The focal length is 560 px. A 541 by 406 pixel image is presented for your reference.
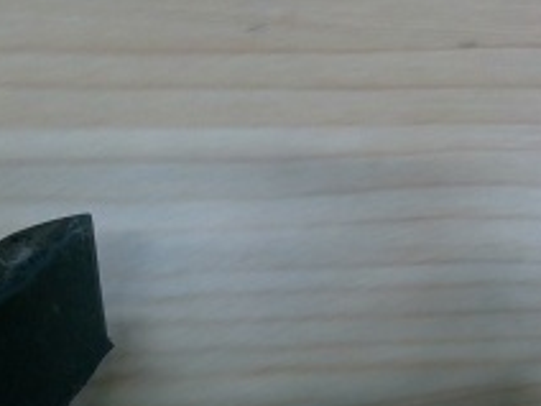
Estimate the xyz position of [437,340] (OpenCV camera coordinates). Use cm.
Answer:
(3.3, 2.7, 10.6)

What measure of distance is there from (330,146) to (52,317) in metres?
0.072

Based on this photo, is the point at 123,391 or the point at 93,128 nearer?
the point at 123,391

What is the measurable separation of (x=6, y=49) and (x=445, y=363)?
0.400ft

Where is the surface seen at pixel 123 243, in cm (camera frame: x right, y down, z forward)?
(-2.9, 0.8, 11.5)

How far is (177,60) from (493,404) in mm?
104

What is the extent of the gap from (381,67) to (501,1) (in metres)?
0.044

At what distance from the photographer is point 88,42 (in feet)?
0.457

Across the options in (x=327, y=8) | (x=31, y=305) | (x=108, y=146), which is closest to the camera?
(x=31, y=305)

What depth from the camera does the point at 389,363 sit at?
0.342ft

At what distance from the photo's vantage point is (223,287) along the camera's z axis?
0.111 m

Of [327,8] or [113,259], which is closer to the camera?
[113,259]

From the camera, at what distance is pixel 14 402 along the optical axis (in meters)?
0.069

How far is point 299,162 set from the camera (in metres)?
0.124

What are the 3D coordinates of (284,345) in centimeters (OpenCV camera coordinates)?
(0.3, 2.7, 10.6)

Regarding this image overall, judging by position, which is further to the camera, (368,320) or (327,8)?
(327,8)

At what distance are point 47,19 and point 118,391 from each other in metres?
0.093

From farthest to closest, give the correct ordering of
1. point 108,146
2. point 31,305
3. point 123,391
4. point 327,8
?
point 327,8 → point 108,146 → point 123,391 → point 31,305

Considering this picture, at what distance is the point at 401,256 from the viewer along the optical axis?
11.4 cm

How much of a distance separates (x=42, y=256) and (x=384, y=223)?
6.9cm

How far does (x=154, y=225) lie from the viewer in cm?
11.7

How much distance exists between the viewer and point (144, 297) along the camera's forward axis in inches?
4.34

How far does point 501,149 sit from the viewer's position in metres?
0.127
